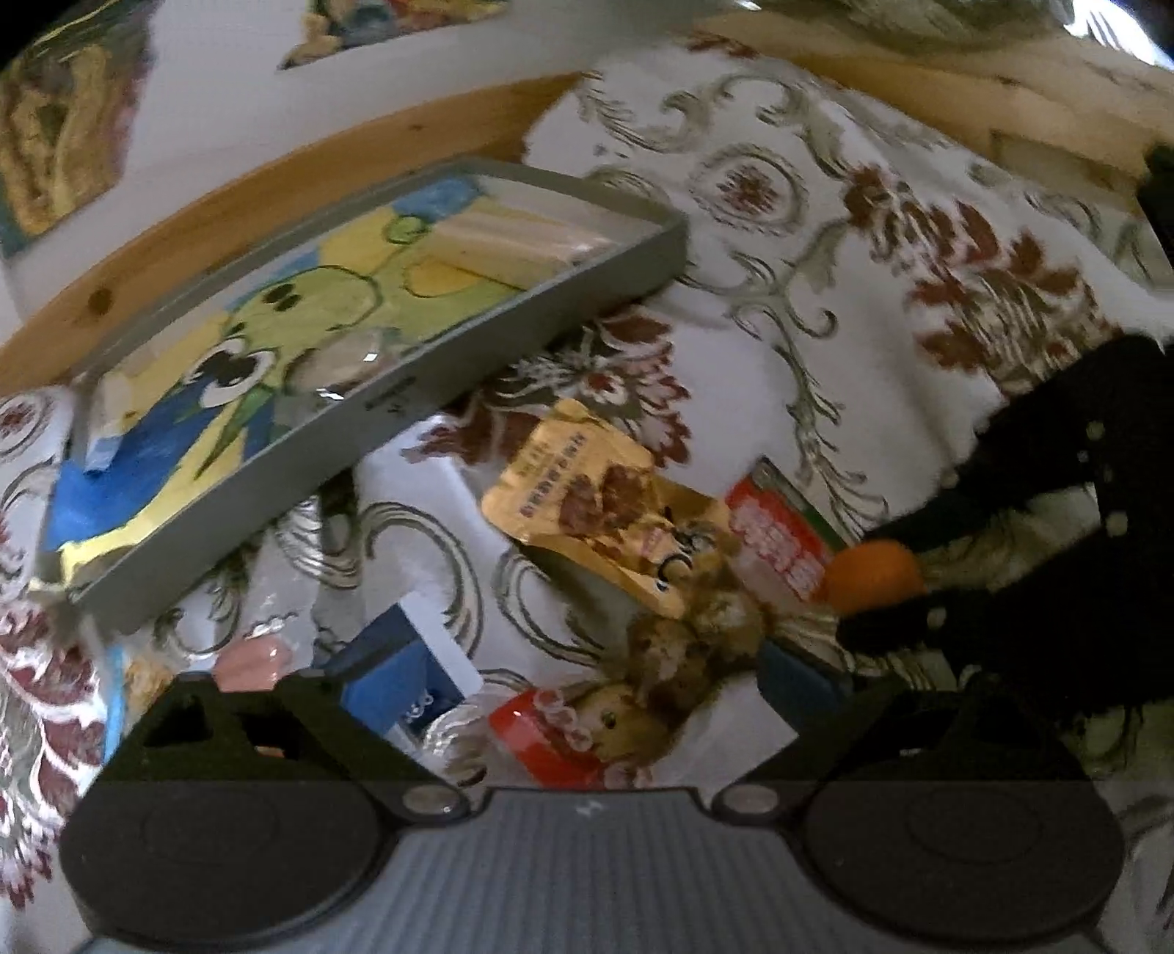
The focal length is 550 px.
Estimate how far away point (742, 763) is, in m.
0.161
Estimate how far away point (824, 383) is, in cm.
25.5
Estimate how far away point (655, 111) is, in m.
0.316
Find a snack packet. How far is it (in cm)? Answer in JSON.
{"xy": [580, 492], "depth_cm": 21.4}
